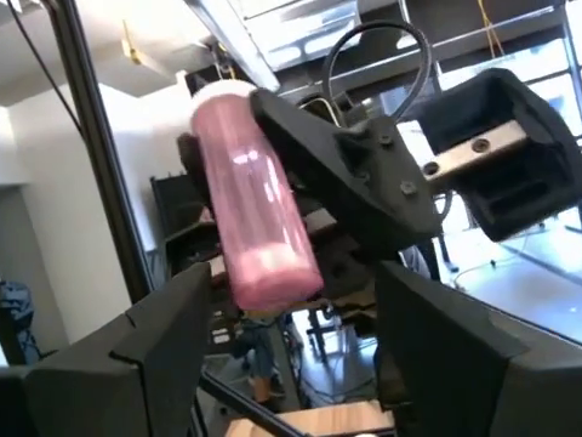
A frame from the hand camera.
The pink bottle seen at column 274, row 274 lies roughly 14 millimetres from the fingertips.
